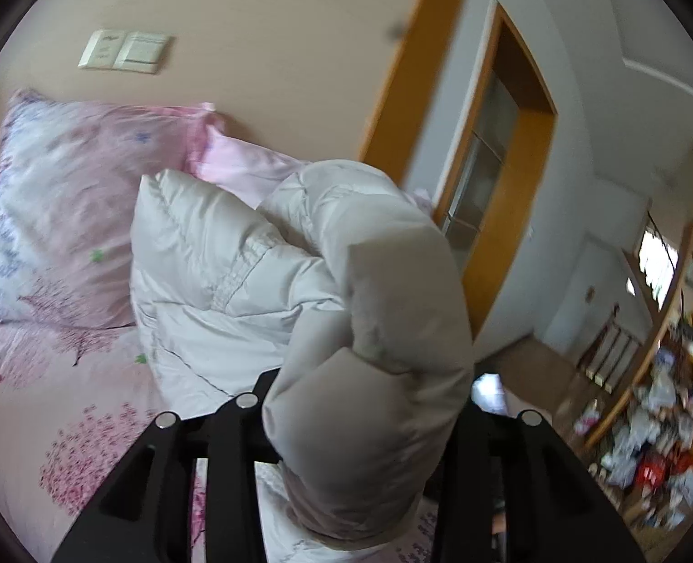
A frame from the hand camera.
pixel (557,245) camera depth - 218 cm
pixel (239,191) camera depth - 44 cm
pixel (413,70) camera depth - 62 cm
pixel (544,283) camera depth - 236 cm
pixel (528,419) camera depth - 6 cm
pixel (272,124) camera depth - 52 cm
